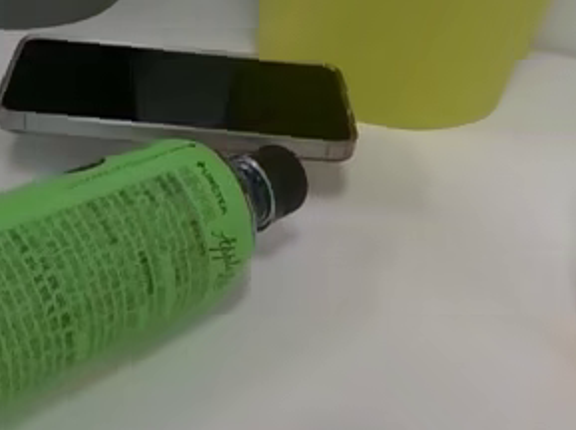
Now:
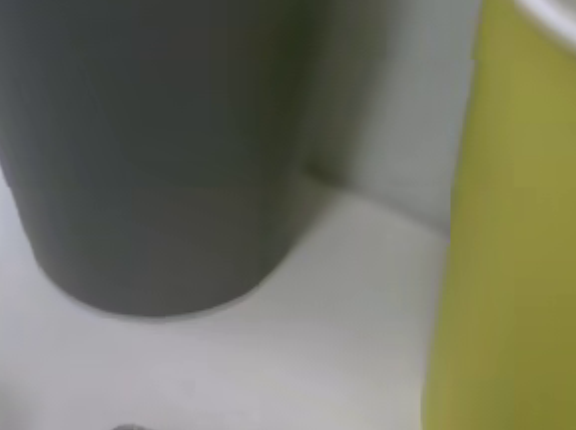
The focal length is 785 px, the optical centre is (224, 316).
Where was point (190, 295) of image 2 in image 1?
[50, 6]
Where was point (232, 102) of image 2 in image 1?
out of view
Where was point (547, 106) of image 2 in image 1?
out of view
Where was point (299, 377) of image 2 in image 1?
hidden
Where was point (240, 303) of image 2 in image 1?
[91, 21]
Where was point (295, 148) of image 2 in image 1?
out of view
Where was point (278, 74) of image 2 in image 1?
out of view
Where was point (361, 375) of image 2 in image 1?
hidden
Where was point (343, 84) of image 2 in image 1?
out of view
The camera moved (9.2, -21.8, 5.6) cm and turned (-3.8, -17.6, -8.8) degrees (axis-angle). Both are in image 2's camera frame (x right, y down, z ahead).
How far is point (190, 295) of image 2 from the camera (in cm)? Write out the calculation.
Same point in image 1: (50, 6)
Lens distortion: small
Without the rotation = (50, 6) rotated by (3.8, 17.6, 8.8) degrees = (346, -57)
Parallax in y = -57 - 295 = -352 px
Pixels from centre = -57 - 316 = -373 px
Depth = (focal length * move down - pixels from centre * move ahead) / parallax = (785 * (-21.8) - (-373) * 5.6) / (-352) = (-17113 - (-2088.8)) / (-352) = -15024.2 / (-352) = 42.7 cm
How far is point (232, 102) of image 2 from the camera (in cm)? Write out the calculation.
Same point in image 1: out of view, so can't triangulate
Depth ~ 33.1 cm
